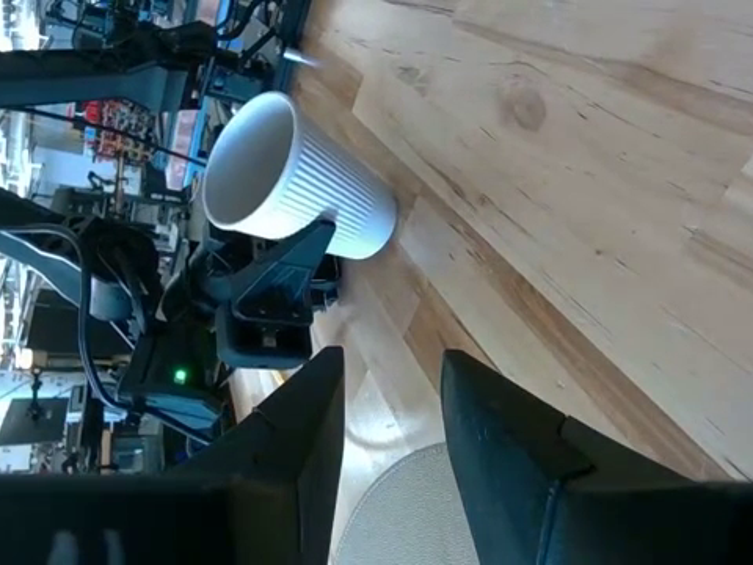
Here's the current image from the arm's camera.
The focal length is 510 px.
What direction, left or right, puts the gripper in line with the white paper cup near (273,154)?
The answer is left.

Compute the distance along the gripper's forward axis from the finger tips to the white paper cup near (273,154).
That'd be 23 centimeters.

